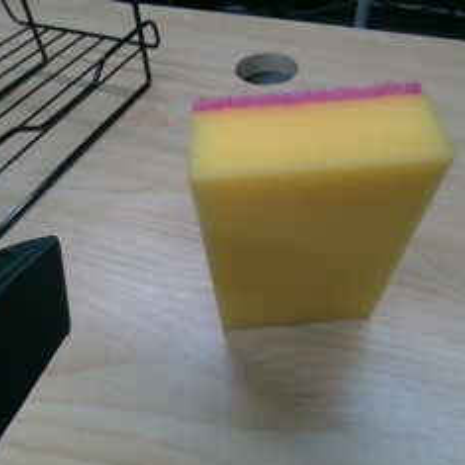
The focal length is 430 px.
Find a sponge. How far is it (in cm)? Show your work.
Position in the image: (319, 163)
Opposite edges: (198, 215), (433, 195)
Apparent size = sqrt((433 - 198)^2 + (215 - 195)^2) = 236 px
Physical size: about 6.7 cm
Depth = focal length * physical size / apparent size = 430 * 6.7 / 236 = 12.2 cm
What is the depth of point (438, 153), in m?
0.11
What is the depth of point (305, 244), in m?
0.14
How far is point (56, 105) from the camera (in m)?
0.33
